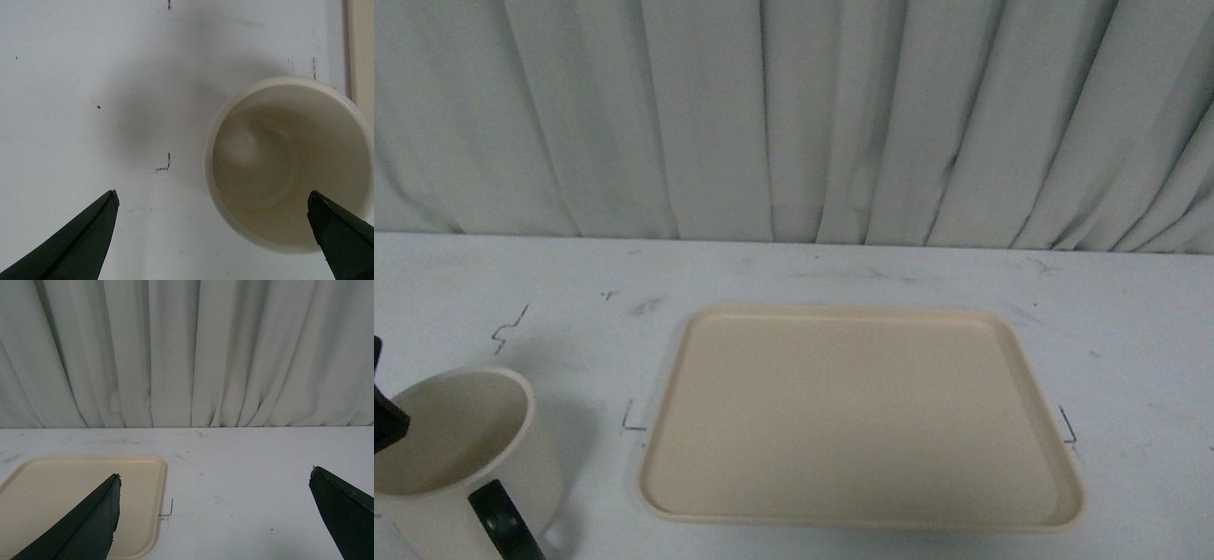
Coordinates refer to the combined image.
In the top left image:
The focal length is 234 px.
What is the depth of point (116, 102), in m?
0.20
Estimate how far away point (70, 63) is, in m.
0.21
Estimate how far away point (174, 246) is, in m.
0.19
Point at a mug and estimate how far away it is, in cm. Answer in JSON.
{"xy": [289, 164], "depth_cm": 19.8}
